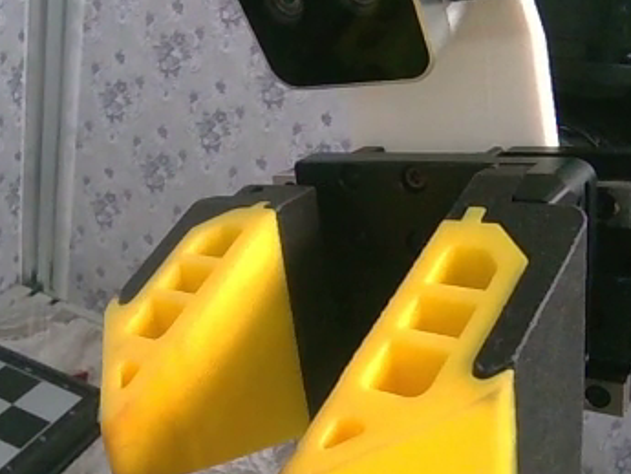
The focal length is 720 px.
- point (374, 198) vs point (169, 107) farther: point (169, 107)
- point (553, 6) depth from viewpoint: 20.3 cm
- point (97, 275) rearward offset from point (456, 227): 74.3 cm
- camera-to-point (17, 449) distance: 54.6 cm
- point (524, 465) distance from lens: 11.2 cm
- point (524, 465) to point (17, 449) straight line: 52.7 cm
